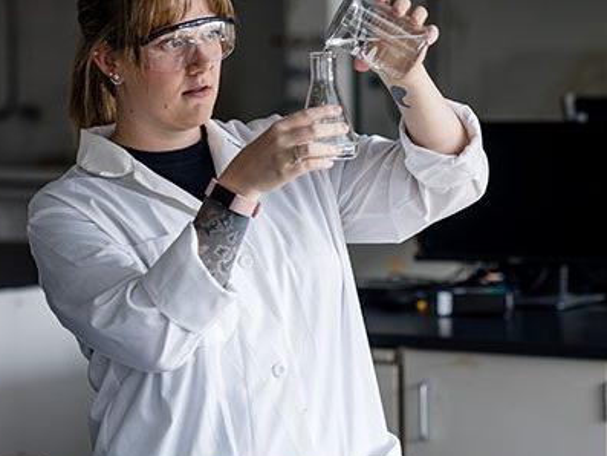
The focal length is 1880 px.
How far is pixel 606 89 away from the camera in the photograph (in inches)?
268

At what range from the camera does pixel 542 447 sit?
12.0ft

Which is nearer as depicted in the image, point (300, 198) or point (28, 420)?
point (300, 198)

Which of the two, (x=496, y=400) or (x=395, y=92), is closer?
(x=395, y=92)

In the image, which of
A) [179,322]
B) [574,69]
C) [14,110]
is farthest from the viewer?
[14,110]

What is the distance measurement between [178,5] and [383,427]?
62 centimetres

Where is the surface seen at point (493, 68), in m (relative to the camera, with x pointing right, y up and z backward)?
(0.71, 0.60, -7.02)

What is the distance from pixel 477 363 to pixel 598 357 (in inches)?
10.4

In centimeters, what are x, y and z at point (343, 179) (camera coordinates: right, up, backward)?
(5, 7, -259)

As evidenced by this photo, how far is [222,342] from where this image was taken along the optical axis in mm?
2356

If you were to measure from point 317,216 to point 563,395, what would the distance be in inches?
48.3

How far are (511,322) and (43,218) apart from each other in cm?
168

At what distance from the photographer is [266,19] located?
7543 mm

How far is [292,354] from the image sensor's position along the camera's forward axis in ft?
7.96

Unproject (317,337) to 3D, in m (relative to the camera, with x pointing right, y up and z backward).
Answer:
(0.02, -0.14, -2.45)

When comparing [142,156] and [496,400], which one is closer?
[142,156]

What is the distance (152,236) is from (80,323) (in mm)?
191

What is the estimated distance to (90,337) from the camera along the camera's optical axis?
2.31m

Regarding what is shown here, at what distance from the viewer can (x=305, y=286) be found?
246cm

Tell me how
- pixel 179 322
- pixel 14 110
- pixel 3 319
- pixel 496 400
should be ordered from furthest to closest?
pixel 14 110 → pixel 3 319 → pixel 496 400 → pixel 179 322

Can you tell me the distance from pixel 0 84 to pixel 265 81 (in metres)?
1.36

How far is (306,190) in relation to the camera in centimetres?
254

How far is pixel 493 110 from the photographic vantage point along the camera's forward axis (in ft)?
23.0
